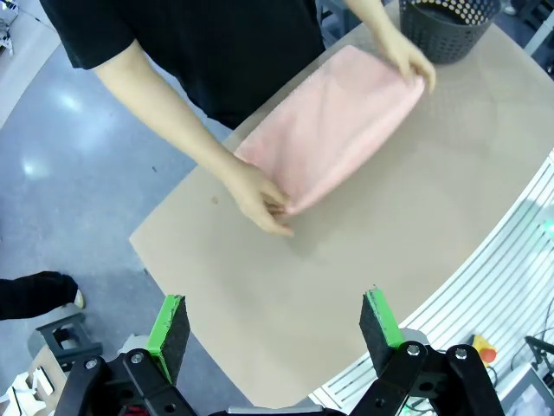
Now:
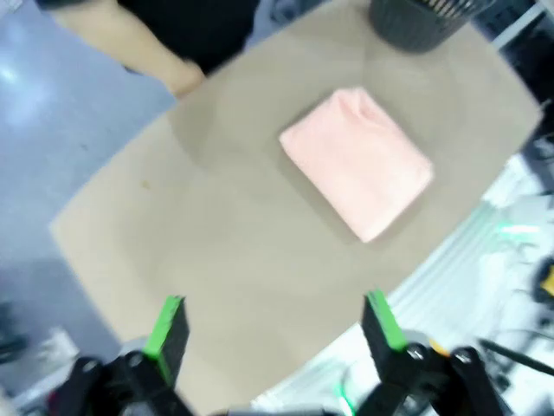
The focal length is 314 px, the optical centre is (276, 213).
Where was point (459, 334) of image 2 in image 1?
[507, 332]
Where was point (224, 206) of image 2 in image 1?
[284, 216]
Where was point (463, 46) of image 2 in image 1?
[493, 50]
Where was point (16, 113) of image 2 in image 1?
[87, 140]
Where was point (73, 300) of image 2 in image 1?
[147, 310]
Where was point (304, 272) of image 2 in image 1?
[356, 272]
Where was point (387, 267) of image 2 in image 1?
[432, 266]
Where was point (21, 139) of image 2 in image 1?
[93, 165]
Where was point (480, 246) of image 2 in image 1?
[527, 245]
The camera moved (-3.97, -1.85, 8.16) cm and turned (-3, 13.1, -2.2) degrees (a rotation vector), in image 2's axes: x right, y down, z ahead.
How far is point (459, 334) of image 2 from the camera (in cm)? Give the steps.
Same point in image 1: (507, 332)
Lens distortion: too large to triangulate
Depth by eye ≈ 75.0 cm
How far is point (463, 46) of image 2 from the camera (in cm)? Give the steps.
Same point in image 1: (493, 50)
Lens distortion: too large to triangulate
Depth by eye ≈ 65.6 cm
